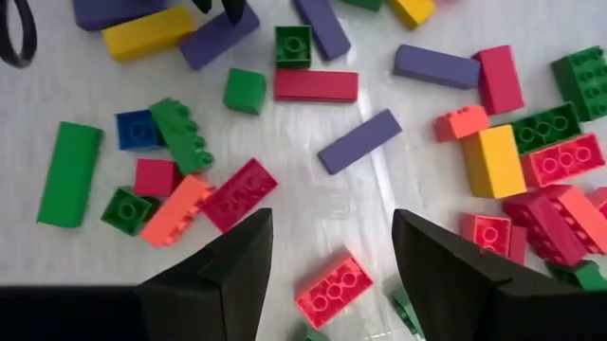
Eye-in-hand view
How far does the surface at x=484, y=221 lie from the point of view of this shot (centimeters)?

27.2 centimetres.

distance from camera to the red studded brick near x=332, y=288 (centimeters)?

26.4 centimetres.

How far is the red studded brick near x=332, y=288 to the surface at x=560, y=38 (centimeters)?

32.8 centimetres.

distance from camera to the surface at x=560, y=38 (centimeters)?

30.0 centimetres.

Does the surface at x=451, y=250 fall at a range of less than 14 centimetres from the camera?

Yes.

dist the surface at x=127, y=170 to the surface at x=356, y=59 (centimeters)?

23.8 centimetres.

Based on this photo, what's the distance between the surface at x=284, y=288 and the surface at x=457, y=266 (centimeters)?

23.8 centimetres.

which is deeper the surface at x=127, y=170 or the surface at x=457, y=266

The surface at x=127, y=170.

